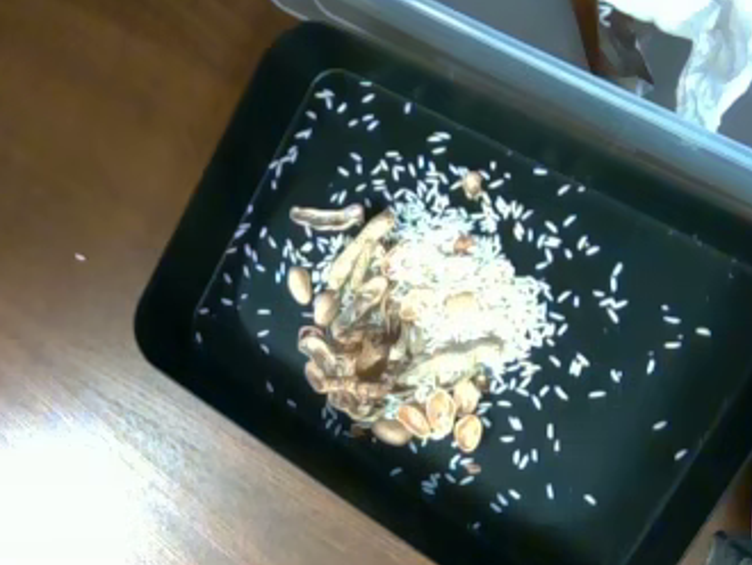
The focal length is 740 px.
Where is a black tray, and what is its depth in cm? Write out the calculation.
Pixel: (568, 554)
Endpoints: (195, 197), (732, 472)
Size in pixels = √((732 - 195)² + (472 - 197)²) = 603 px
True size ≈ 28.1 cm
Depth = focal length · true size / size in pixels = 740 · 28.1 / 603 = 34.5 cm
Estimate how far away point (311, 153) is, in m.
0.389
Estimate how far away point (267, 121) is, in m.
0.385
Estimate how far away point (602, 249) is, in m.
0.340
